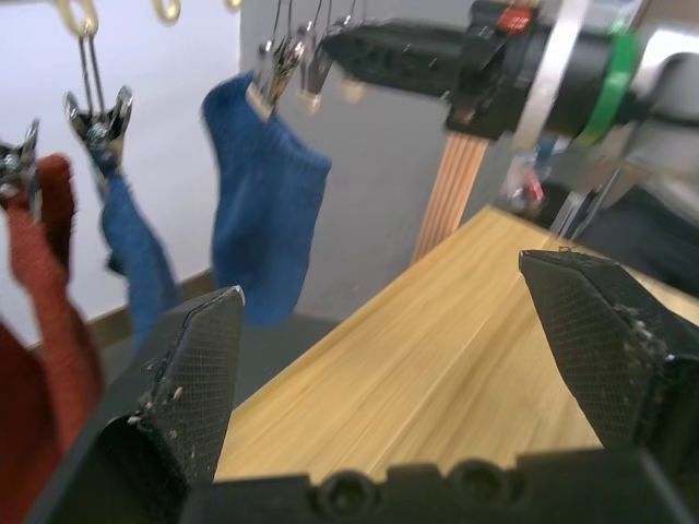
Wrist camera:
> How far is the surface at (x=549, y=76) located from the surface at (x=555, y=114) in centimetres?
It's about 1.8 centimetres.
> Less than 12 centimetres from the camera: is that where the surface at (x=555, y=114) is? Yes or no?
No
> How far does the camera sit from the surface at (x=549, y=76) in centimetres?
18.9 centimetres.
